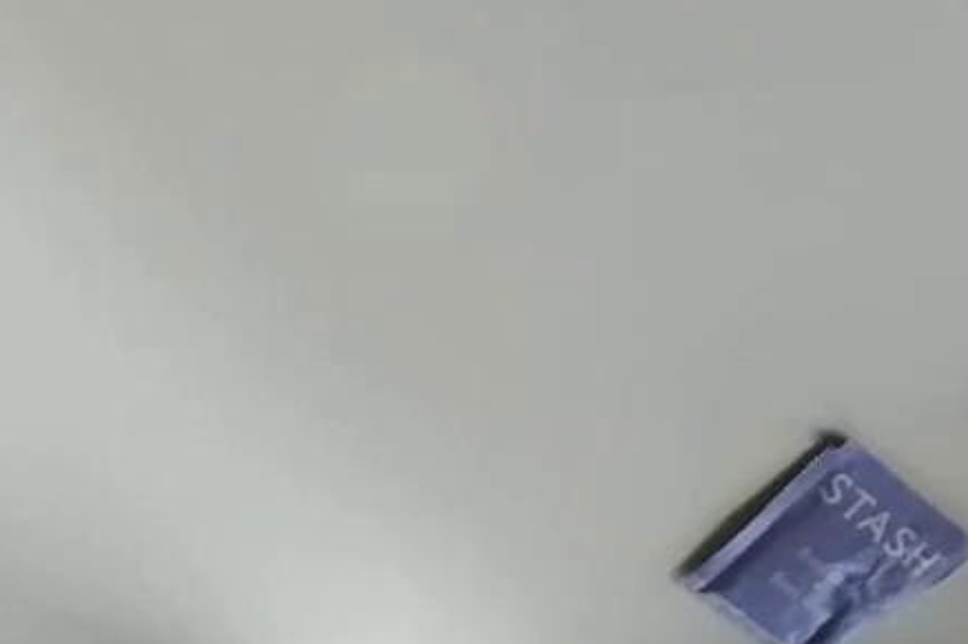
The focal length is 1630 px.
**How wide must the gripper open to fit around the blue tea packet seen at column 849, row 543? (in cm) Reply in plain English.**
The span of the blue tea packet seen at column 849, row 543 from edge to edge is 7.1 cm.

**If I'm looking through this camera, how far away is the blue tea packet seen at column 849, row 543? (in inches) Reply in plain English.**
In camera coordinates, the blue tea packet seen at column 849, row 543 has a depth of 21.2 in.

